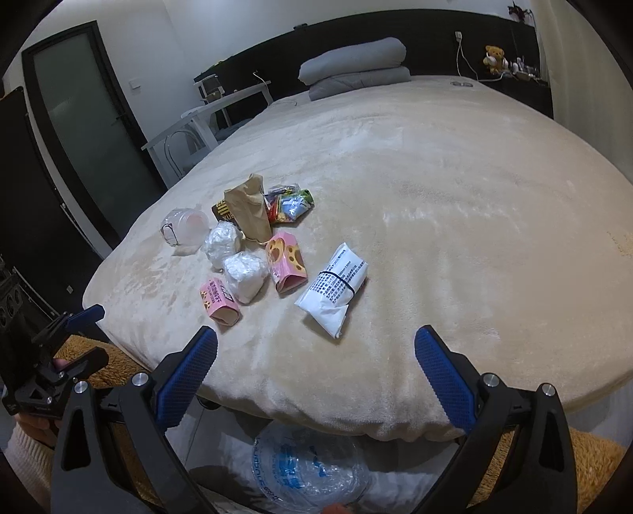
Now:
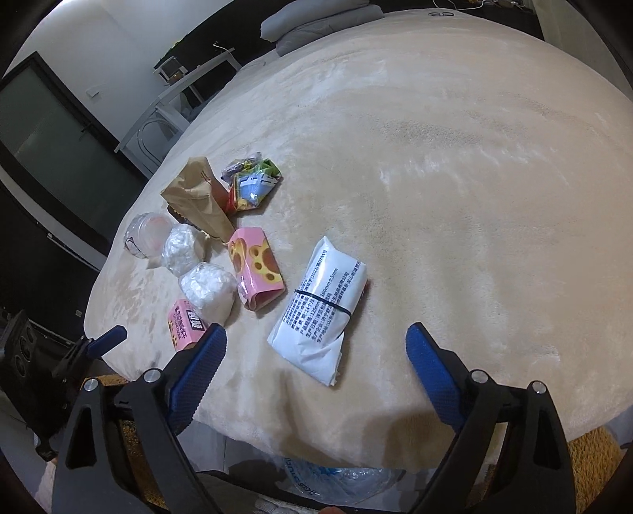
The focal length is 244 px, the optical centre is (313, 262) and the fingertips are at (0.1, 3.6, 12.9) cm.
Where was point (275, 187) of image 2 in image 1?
[308, 211]
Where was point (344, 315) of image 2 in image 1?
[350, 292]
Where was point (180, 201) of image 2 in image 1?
[237, 202]
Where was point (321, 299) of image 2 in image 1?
[338, 277]
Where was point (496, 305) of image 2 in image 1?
[451, 299]
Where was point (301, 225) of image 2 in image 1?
[325, 239]
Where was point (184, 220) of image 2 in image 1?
[230, 219]
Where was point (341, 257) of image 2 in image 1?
[353, 255]
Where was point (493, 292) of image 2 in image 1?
[450, 292]
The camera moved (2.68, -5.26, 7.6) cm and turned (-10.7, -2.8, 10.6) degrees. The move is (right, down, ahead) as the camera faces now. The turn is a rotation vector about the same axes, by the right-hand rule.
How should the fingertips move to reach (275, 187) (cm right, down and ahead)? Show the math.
In image 1: (308, 211)
Lens distortion: small
With the camera's turn undone = (308, 211) rotated by (10.7, 2.8, -10.6) degrees = (306, 162)
Disparity in x = 306 - 275 = 31 px
Pixels from centre = 306 - 313 = -7 px
Depth = (focal length · move right - pixels from centre · move ahead) / disparity = (244 · 2.68 - (-7) · 7.6) / 31 = (653.92 - (-53.2)) / 31 = 707.12 / 31 = 22.8 cm
Right of the camera ≈ -3.6 cm
Down from the camera ≈ -7.3 cm
From the fingertips = (right, down, depth) - fingertips = (-3.6, -7.3, 22.8) - (0.1, 3.6, 12.9) = (-3.7, -10.9, 9.9) cm
Between the fingers? no
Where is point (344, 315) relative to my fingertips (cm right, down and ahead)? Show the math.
In image 1: (350, 292)
Lens distortion: small
With the camera's turn undone = (350, 292) rotated by (10.7, 2.8, -10.6) degrees = (363, 238)
Disparity in y = 238 - 315 = -77 px
Pixels from centre = 238 - 262 = -24 px
Depth = (focal length · move down - pixels from centre · move ahead) / disparity = (244 · (-5.26) - (-24) · 7.6) / (-77) = (-1283.44 - (-182.4)) / (-77) = -1101.04 / (-77) = 14.3 cm
Right of the camera = (x - centre x) · depth / focal length = (344 - 313) · 14.3 / 244 = 1.8 cm
Down from the camera = (y - centre y) · depth / focal length = (315 - 262) · 14.3 / 244 = 3.1 cm
From the fingertips = (right, down, depth) - fingertips = (1.8, 3.1, 14.3) - (0.1, 3.6, 12.9) = (1.7, -0.5, 1.4) cm
Between the fingers? maybe
